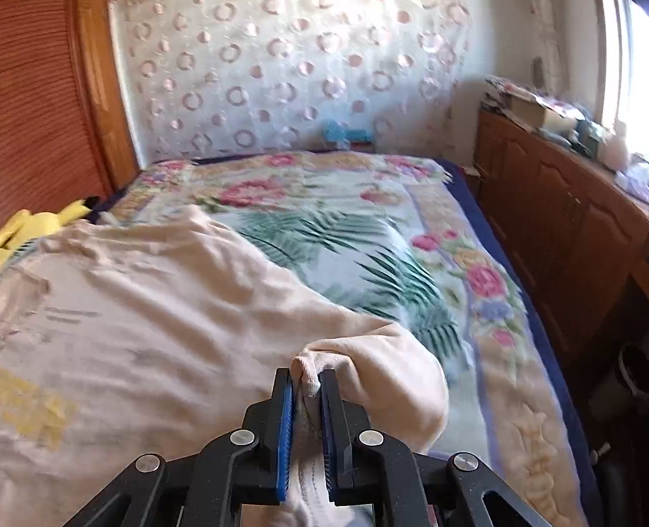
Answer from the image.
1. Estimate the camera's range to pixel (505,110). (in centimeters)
133.4 cm
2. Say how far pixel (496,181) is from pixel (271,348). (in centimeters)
174.2 cm
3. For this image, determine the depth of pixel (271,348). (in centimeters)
18.7 cm
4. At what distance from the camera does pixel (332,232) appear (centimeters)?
30.2 cm
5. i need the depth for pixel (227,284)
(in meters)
0.235 m
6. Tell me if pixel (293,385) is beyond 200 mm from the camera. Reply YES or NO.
NO
